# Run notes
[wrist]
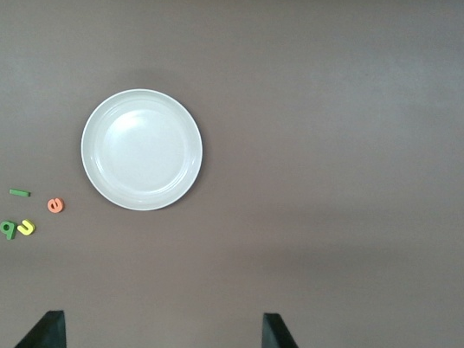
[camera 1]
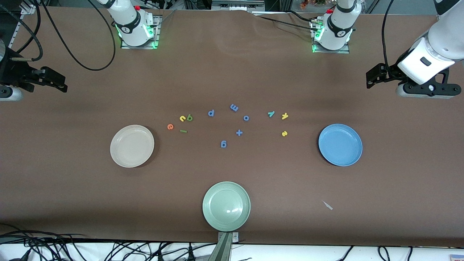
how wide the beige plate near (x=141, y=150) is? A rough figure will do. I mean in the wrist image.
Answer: It's about 20 centimetres across.
